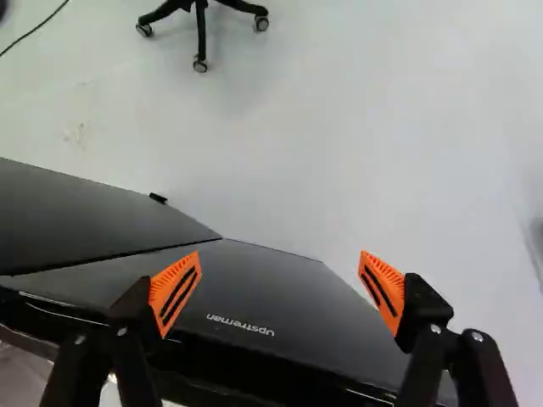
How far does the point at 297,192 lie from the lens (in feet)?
3.136

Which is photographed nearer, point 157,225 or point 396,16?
point 157,225

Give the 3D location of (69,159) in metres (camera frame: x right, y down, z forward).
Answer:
(-1.055, -0.261, 0.997)

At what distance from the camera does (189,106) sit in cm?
100.8

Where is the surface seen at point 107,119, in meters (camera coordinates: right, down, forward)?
(-0.876, -0.471, 1.015)

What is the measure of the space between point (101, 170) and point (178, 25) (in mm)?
864

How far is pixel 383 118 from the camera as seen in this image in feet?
3.205

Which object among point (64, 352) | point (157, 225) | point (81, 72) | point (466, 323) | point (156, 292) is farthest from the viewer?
point (81, 72)

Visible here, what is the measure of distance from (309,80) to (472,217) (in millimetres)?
1013

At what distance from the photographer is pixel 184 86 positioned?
1.019 meters

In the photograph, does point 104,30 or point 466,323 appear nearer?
point 466,323

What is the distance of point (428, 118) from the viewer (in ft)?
3.192

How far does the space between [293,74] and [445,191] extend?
925mm

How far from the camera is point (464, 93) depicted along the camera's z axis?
0.981 metres

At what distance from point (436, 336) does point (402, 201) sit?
980mm

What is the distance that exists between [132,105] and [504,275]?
6.474 ft

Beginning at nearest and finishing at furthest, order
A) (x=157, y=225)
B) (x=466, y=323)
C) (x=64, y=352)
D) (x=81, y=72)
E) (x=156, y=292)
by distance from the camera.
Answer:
(x=64, y=352) → (x=156, y=292) → (x=157, y=225) → (x=466, y=323) → (x=81, y=72)

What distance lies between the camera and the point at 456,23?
1.017 meters

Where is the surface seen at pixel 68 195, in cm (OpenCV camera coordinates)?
(-45.0, -3.4, 42.2)

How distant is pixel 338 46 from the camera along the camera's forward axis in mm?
1016

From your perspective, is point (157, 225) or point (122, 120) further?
point (122, 120)

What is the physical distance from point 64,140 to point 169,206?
707 mm

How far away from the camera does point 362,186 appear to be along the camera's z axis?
95.1cm
